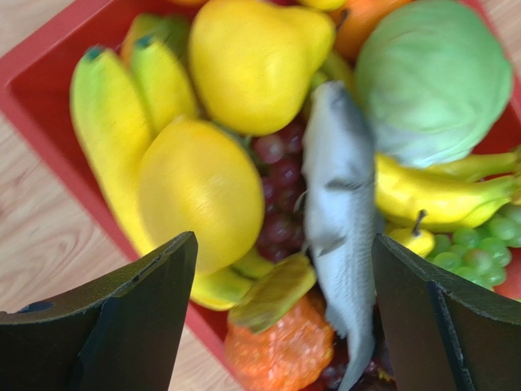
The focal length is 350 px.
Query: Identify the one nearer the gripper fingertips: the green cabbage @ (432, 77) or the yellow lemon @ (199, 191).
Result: yellow lemon
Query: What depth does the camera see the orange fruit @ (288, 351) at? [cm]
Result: 22.9
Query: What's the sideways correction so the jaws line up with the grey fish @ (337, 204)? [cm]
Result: 2.9 right
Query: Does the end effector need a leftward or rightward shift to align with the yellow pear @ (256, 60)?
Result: left
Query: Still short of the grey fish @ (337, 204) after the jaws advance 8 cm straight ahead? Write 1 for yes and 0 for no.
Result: 0
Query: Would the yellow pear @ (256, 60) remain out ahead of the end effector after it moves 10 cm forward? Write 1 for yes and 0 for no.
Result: 0
